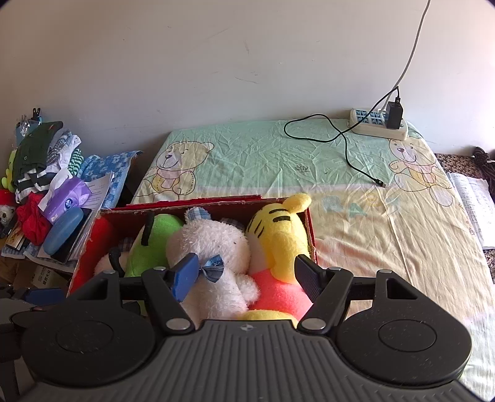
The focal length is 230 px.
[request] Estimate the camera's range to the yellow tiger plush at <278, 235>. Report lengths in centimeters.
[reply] 19.5 cm.
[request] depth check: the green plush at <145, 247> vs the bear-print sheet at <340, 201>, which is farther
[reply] The bear-print sheet.
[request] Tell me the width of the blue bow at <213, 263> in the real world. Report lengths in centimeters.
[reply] 2.0 cm.
